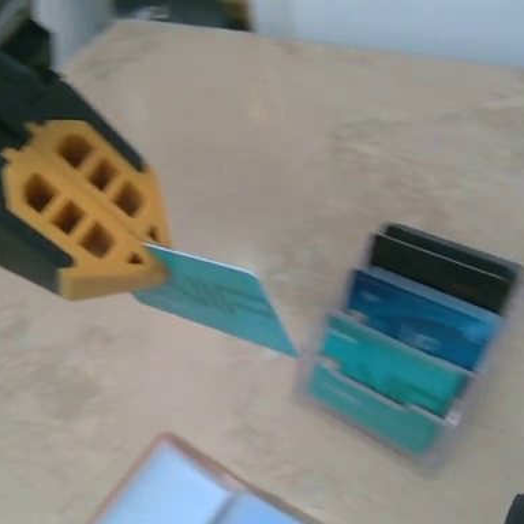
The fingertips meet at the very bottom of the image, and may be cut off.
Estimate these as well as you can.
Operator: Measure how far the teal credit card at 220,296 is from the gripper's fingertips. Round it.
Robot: The distance from the fingertips to the teal credit card at 220,296 is 4in.
